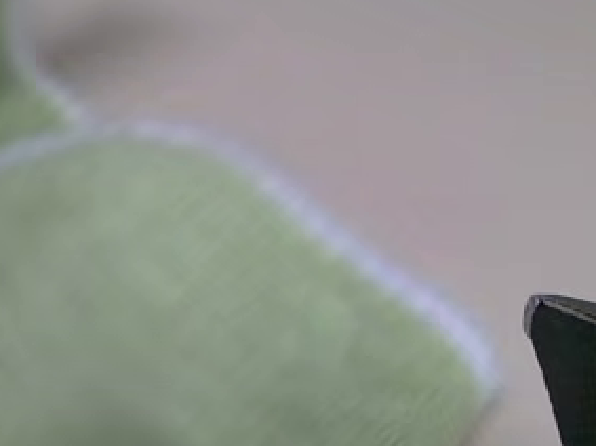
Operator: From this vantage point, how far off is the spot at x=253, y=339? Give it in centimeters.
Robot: 21.6 cm
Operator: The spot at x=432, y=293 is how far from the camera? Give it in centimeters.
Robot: 24.4 cm
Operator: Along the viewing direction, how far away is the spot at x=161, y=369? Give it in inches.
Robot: 8.0 in
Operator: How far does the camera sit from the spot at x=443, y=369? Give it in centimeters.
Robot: 21.9 cm
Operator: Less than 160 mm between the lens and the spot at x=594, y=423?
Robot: yep
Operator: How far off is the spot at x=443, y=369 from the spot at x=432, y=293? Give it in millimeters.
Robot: 31 mm
